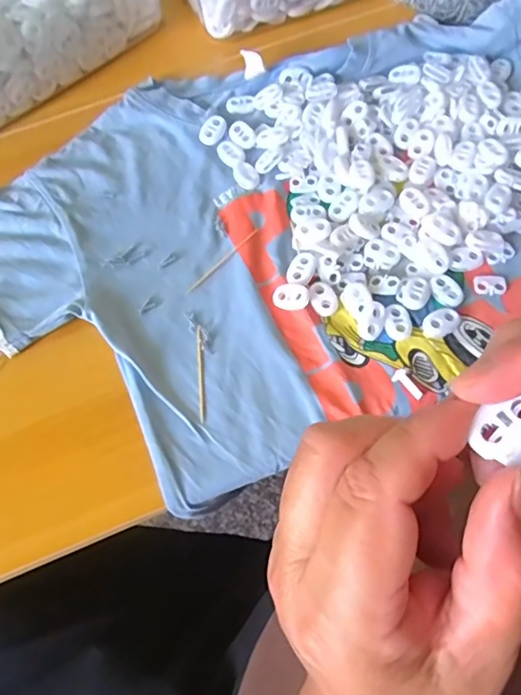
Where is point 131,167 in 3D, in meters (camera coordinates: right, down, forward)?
(-0.090, -0.125, 0.378)

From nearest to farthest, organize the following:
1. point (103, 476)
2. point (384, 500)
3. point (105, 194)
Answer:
point (384, 500), point (103, 476), point (105, 194)

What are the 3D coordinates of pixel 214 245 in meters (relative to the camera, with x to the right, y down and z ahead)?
(-0.029, -0.065, 0.349)

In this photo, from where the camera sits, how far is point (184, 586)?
0.357 meters

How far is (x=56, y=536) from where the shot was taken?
0.931 feet

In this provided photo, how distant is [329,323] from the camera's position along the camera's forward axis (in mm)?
320

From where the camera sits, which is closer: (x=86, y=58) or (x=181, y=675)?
(x=181, y=675)

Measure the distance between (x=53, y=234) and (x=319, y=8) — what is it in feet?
0.916

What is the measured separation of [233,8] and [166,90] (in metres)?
0.079

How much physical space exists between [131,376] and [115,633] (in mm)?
159

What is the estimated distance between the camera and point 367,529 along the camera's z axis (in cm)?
13.5

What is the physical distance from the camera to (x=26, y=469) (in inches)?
11.71

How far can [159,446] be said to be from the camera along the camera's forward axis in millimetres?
294

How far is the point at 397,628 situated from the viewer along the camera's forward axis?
0.137 meters

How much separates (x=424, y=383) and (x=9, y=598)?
27.8 centimetres

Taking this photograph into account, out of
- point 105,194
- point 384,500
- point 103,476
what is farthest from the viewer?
point 105,194

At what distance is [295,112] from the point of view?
0.375 meters

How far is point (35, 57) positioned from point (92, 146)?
72mm

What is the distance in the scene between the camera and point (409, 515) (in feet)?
0.450

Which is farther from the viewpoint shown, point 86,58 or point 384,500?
point 86,58

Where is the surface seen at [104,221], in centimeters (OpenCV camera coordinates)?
(-10.4, -8.4, 36.2)

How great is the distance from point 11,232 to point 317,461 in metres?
0.295

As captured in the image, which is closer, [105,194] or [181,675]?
[181,675]
